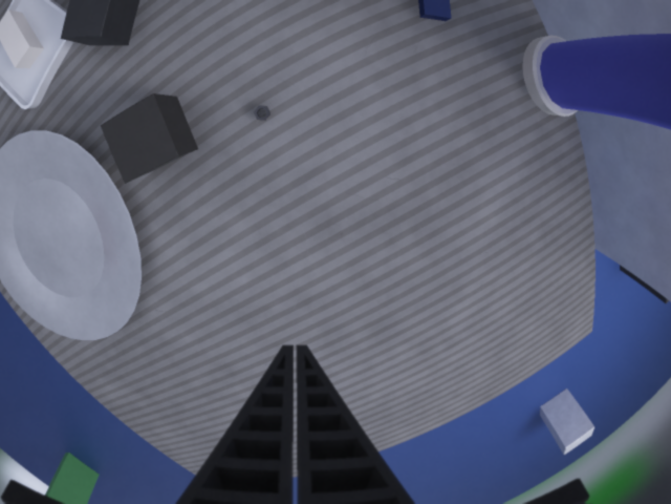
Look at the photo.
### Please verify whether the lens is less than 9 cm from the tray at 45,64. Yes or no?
no

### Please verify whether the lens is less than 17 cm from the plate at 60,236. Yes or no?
no

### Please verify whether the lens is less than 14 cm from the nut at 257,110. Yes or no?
no

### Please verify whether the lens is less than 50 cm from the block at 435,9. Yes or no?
yes

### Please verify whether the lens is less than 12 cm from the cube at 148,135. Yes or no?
no

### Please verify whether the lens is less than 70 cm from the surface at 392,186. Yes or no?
yes

